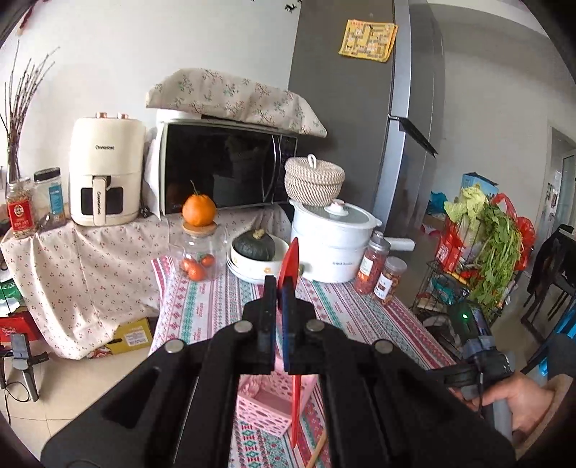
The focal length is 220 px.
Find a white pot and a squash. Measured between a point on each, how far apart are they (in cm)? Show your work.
White pot: at (333, 234), depth ~ 50.2 cm
Squash: at (255, 244), depth ~ 51.1 cm
Difference across the image ~ 18.2 cm
Depth difference = 51.1 - 50.2 = 0.9 cm
Distance = sqrt(difference across the image**2 + depth difference**2) = sqrt(18.2**2 + 0.9**2) = 18.2 cm
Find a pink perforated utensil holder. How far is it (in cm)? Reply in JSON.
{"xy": [266, 410], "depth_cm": 16.5}
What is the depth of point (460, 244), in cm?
45.6
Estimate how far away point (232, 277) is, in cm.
53.5
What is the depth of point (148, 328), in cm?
55.1
